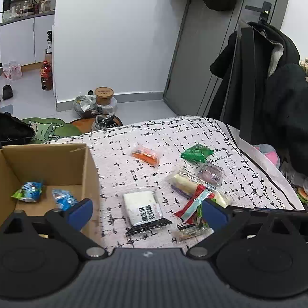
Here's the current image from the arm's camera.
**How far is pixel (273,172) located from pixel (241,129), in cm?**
14.1cm.

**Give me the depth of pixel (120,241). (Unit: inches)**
9.3in.

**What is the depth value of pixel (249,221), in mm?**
80mm.

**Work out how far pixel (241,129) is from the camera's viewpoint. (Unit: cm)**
42.8cm.

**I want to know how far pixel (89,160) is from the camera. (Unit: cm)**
22.4cm.

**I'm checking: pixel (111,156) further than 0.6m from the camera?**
No.

